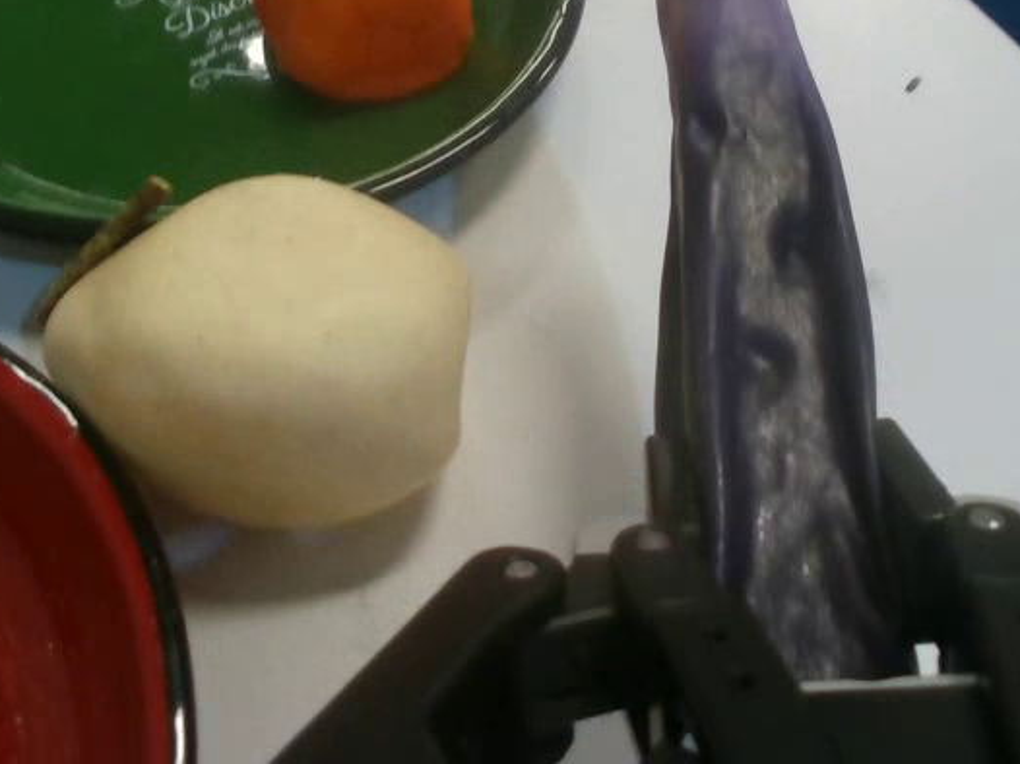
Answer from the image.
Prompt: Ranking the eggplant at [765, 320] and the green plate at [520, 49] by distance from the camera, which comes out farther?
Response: The green plate.

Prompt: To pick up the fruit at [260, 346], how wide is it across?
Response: About 8.8 centimetres.

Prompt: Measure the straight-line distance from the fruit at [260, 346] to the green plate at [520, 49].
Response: About 14.7 centimetres.

